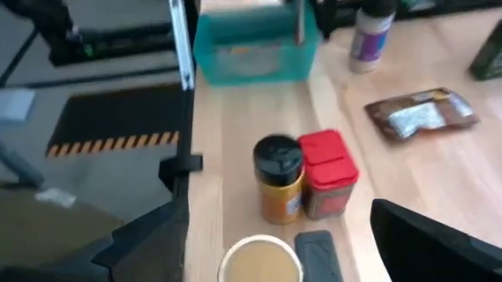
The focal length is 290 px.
Question: Can you tell me whether moving the gripper 41 cm forward would leave its fingertips short of the brown spice packet? Format: JSON
Answer: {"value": false}

Question: Which side should the brown spice packet be moved toward, right or left in this photo, to come in line with the gripper? Format: JSON
Answer: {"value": "left"}

Question: Judging by the camera view, is the black cap near x=278, y=152 within 30 cm of the gripper's fingertips, straight-line? Format: JSON
Answer: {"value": true}

